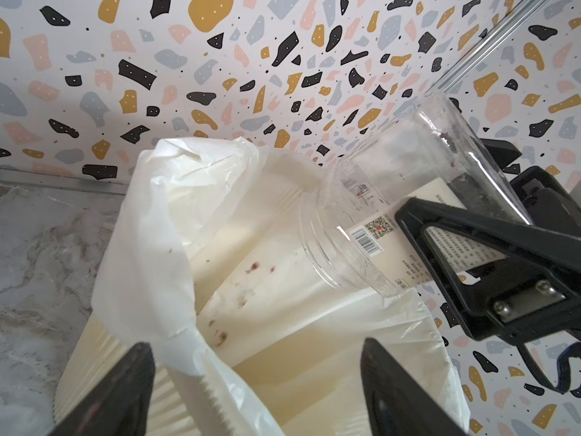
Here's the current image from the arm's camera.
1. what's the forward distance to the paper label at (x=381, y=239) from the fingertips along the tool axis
2.4 inches
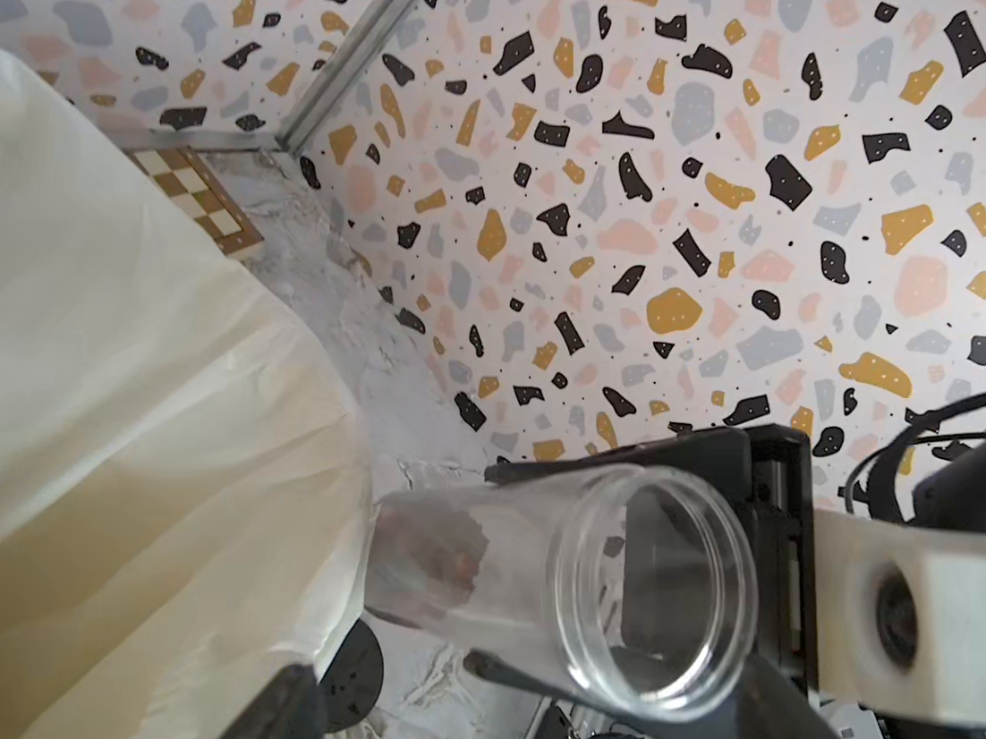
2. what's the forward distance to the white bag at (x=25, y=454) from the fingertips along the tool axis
5.8 inches
